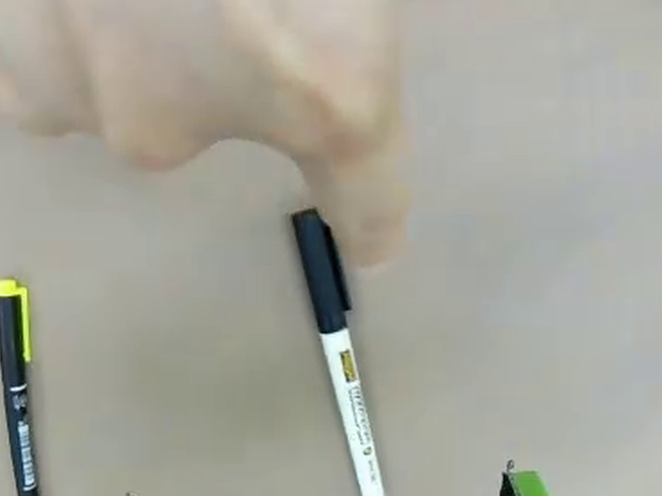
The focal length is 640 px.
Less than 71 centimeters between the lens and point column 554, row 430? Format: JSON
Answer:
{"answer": true}
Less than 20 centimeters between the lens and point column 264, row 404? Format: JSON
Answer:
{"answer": false}
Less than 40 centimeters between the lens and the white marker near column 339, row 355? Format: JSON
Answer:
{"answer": true}
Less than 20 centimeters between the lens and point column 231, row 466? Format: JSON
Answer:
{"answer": false}
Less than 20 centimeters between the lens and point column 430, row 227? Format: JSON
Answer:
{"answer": false}
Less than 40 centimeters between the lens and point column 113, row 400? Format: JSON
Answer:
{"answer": true}
